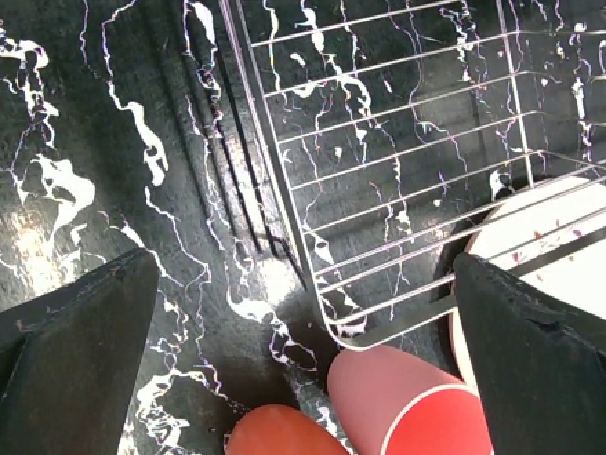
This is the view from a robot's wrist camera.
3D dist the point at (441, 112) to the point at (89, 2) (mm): 248
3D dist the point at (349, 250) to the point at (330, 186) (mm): 48
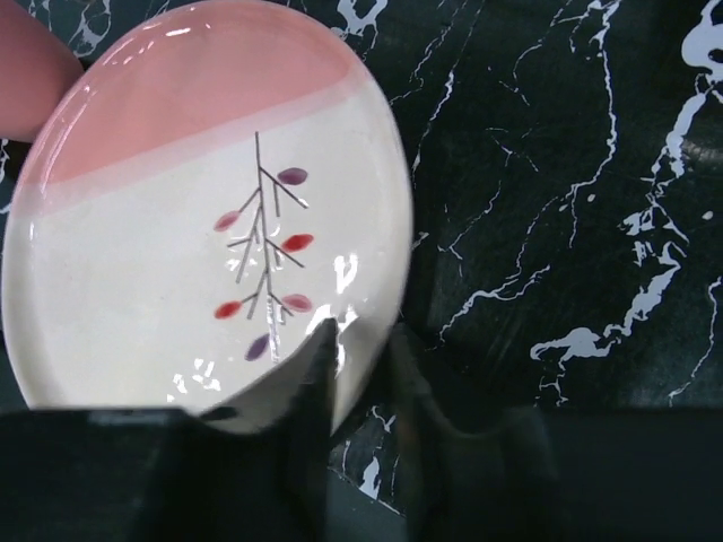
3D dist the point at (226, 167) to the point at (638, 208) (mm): 152
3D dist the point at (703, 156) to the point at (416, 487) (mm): 126
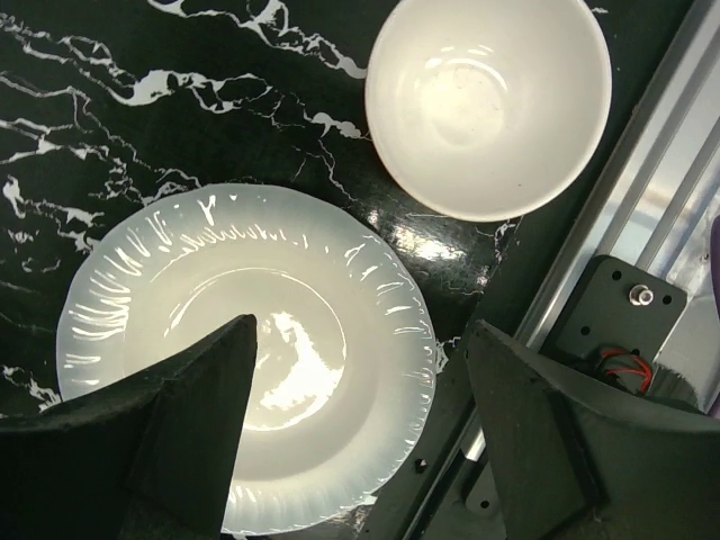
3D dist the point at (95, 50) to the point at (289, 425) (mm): 248
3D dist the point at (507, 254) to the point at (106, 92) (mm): 258
